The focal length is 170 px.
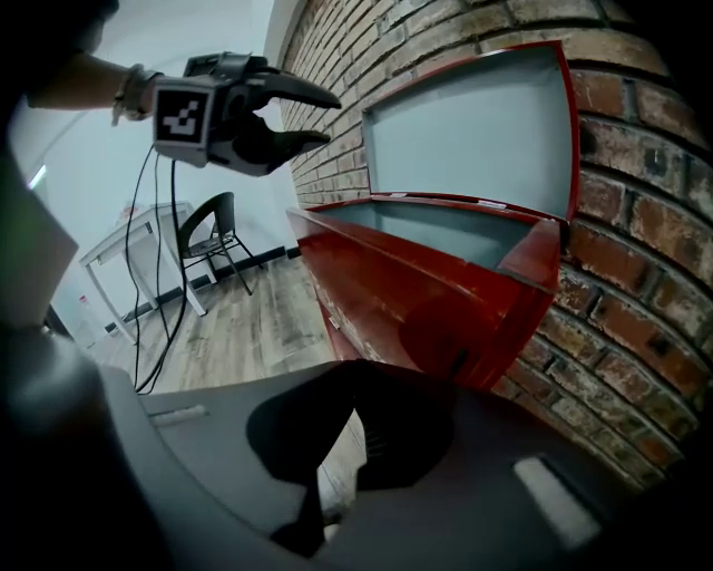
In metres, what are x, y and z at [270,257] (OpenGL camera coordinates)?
(-0.830, 0.214, -1.508)

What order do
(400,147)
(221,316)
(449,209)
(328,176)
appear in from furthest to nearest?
(221,316), (328,176), (400,147), (449,209)

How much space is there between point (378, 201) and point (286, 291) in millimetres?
881

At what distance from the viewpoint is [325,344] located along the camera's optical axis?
0.659 m

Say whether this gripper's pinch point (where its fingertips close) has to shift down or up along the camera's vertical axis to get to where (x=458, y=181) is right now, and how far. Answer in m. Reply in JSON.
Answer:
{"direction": "up", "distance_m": 0.191}

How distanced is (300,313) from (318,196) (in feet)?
2.016

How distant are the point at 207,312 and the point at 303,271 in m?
0.764

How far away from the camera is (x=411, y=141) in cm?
23.4

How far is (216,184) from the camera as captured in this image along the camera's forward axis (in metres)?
1.015

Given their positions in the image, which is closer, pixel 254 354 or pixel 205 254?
pixel 254 354

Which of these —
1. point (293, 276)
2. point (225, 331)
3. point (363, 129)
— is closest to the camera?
point (363, 129)

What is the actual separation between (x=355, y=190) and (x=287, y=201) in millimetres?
1046

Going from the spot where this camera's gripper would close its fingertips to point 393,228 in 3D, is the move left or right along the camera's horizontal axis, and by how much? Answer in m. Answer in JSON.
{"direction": "right", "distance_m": 0.087}

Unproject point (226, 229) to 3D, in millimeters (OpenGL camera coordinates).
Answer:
(-877, 339, -947)

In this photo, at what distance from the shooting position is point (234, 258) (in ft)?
4.436

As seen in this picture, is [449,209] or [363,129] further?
[363,129]

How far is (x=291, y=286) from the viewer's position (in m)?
1.090

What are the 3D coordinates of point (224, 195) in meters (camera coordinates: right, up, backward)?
(-0.838, 0.531, -0.840)

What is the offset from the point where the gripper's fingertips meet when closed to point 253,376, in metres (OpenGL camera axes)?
(-0.400, -0.332, -0.444)

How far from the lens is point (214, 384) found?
50.9cm

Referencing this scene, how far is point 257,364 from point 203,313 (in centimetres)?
71.5

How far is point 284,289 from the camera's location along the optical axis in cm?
106.5

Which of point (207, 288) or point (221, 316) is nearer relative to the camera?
point (221, 316)

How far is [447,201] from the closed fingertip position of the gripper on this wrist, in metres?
0.233

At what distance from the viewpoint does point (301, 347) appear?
2.149 ft

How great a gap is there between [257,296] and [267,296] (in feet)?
0.295

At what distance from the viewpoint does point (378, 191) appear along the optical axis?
34.8cm
